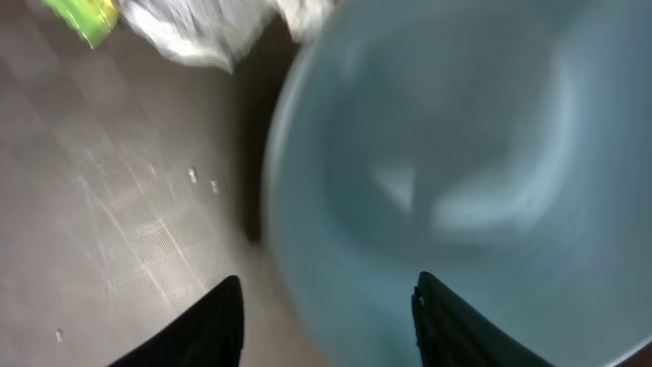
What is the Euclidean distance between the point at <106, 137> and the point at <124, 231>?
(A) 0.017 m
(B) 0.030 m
B
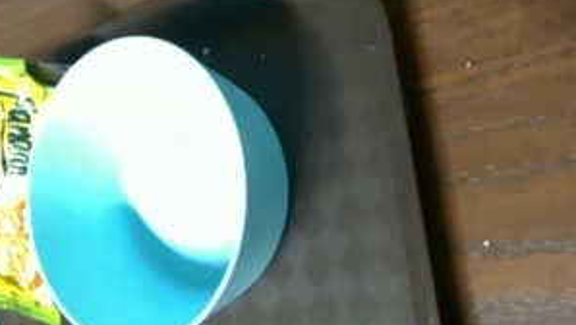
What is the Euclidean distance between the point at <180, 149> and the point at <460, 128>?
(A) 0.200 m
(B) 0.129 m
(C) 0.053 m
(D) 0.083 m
B
